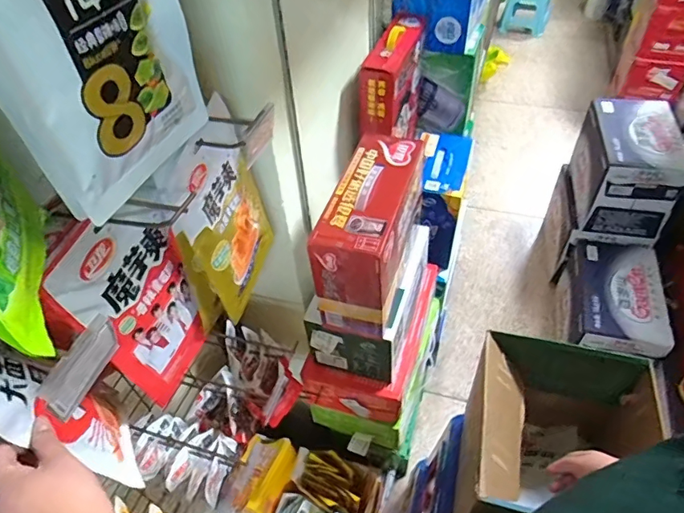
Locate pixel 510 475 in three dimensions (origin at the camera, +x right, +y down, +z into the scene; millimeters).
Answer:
(227, 294, 628)

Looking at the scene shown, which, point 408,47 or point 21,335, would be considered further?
point 408,47

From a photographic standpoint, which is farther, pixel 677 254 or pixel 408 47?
pixel 677 254

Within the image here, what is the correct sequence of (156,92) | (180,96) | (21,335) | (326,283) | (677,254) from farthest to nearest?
(677,254) > (326,283) > (180,96) > (156,92) > (21,335)

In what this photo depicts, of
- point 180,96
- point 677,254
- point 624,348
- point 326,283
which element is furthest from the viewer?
point 677,254

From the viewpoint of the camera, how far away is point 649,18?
7.072ft

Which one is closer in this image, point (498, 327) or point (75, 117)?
point (75, 117)

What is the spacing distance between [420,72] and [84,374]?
3.418ft

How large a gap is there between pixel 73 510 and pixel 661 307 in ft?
5.193

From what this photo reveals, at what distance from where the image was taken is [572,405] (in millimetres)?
790

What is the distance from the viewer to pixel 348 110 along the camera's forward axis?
941 millimetres

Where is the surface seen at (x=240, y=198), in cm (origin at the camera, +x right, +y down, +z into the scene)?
(-12.9, -7.3, 62.0)

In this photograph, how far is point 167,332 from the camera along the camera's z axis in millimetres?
551

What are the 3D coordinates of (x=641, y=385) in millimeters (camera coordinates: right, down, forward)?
(430, 186, 674)

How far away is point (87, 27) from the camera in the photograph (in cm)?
33.1

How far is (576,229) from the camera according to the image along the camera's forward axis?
165.9 centimetres

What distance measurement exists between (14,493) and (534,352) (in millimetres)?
657

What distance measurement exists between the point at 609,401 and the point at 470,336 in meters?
0.950

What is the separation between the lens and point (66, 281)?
1.378 feet

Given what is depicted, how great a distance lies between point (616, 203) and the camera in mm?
1545

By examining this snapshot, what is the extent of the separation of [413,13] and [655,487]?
1031mm

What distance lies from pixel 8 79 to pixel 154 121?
0.117 m

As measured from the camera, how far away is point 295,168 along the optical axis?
2.544 ft
